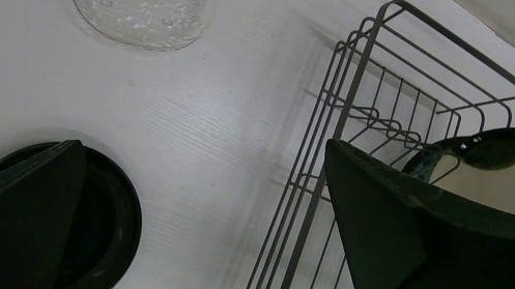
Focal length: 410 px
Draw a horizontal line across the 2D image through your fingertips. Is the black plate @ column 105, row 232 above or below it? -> Below
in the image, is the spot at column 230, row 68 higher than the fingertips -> Yes
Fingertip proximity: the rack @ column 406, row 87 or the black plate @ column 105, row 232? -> The black plate
